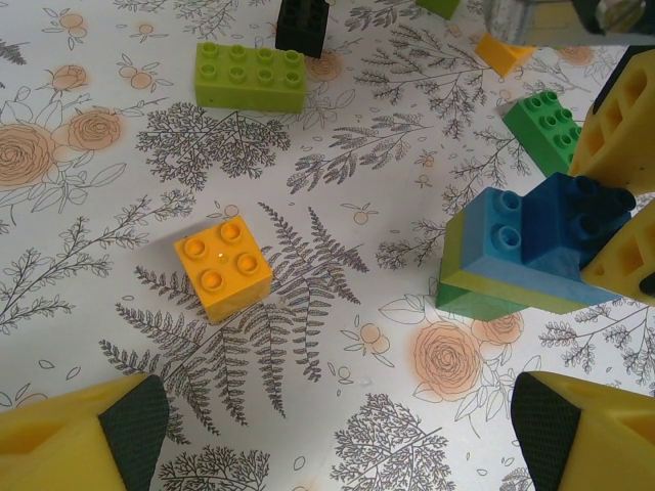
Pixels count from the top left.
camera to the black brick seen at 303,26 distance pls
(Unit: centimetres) 25.6 centimetres
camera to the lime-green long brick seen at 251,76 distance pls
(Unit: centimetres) 23.3 centimetres
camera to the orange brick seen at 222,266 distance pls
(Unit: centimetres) 16.8 centimetres
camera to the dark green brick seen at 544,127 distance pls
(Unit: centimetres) 26.3 centimetres
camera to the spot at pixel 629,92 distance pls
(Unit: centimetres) 13.0 centimetres
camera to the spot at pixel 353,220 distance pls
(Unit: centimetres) 23.2 centimetres
